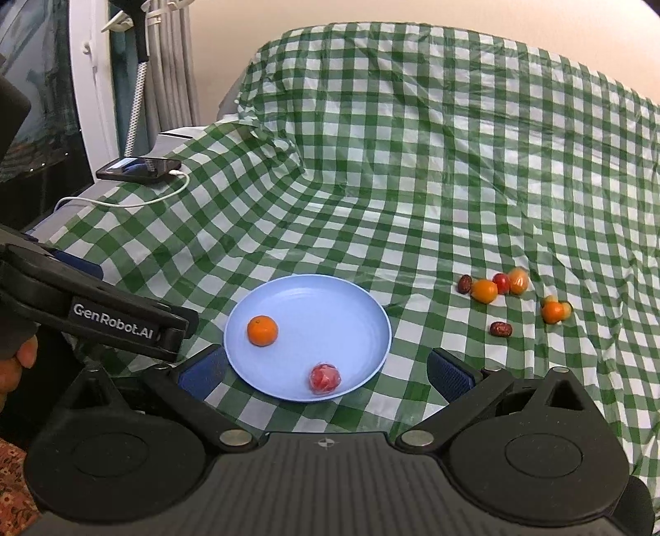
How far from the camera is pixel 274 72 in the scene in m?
0.65

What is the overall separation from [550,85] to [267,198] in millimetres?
716

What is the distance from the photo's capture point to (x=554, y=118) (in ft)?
1.64

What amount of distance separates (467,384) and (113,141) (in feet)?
4.16

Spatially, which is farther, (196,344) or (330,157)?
(330,157)

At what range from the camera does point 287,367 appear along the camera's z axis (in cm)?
34.2

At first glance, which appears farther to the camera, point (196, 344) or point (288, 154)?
point (288, 154)

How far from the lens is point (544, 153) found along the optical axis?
537 millimetres

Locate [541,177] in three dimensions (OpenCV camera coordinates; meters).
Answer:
(0.483, -0.220, 0.551)

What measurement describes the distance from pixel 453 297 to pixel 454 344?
98mm

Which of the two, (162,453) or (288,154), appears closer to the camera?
(162,453)

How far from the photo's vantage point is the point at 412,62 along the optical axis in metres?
0.56

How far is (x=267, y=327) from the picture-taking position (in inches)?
14.12

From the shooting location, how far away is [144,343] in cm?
12.0

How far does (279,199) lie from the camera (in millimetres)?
637

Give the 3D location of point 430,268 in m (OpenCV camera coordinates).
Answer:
(0.171, -0.011, 0.495)

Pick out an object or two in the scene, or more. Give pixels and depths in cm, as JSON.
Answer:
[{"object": "wrapped red fruit", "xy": [325, 377], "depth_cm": 30.7}, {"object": "cloth", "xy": [371, 186], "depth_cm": 66.9}]

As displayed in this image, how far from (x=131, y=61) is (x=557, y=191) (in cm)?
120.8
